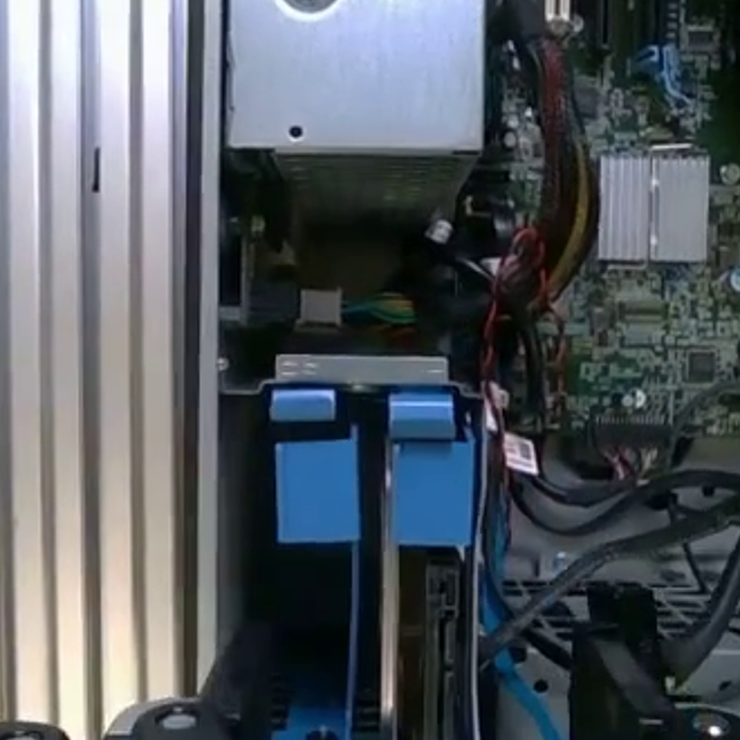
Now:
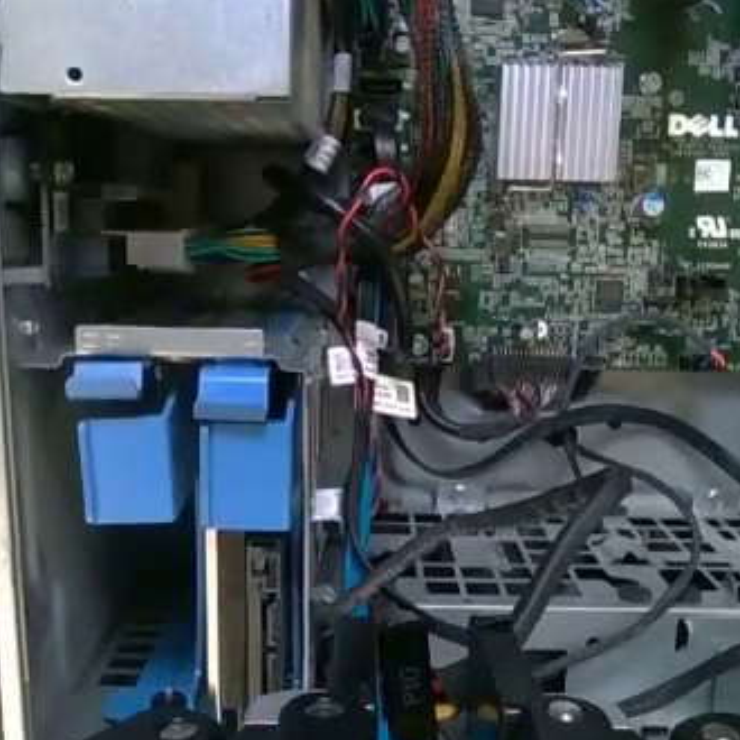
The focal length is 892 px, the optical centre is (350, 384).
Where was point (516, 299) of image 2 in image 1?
[615, 370]
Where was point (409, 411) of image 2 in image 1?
[531, 467]
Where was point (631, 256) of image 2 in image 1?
[720, 329]
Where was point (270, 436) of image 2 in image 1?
[455, 454]
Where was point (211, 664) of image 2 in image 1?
[386, 687]
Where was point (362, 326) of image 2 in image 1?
[488, 386]
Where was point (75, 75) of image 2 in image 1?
[296, 132]
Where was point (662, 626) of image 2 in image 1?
out of view
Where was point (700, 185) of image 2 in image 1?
out of view
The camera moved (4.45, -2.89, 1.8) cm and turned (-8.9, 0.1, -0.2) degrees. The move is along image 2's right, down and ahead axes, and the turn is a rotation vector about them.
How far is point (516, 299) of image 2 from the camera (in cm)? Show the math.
Match in image 1: (615, 370)
Lens distortion: small
With the camera's turn undone = (615, 370) rotated by (8.9, -0.1, 0.2) degrees = (617, 231)
Disparity in x = 617 - 516 = 101 px
Pixels from centre = 617 - 350 = 267 px
Depth = (focal length * move right - pixels from centre * move ahead) / disparity = (892 * 4.45 - 267 * 1.8) / 101 = (3969.4 - 480.6) / 101 = 3488.8 / 101 = 34.5 cm
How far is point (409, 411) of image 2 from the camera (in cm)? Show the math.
Match in image 1: (531, 467)
Lens distortion: small
With the camera's turn undone = (531, 467) rotated by (8.9, -0.1, 0.2) degrees = (529, 329)
Disparity in x = 529 - 409 = 120 px
Pixels from centre = 529 - 350 = 179 px
Depth = (focal length * move right - pixels from centre * move ahead) / disparity = (892 * 4.45 - 179 * 1.8) / 120 = (3969.4 - 322.2) / 120 = 3647.2 / 120 = 30.4 cm
